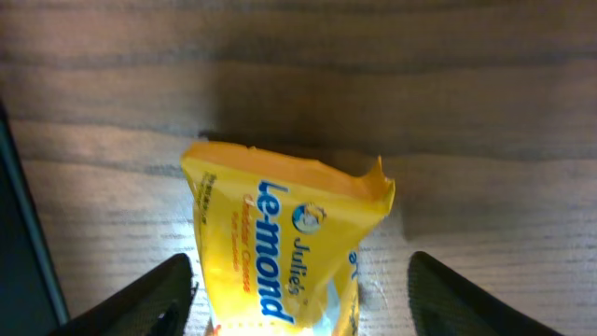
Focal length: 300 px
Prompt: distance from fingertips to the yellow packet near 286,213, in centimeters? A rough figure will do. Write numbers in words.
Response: Three centimetres

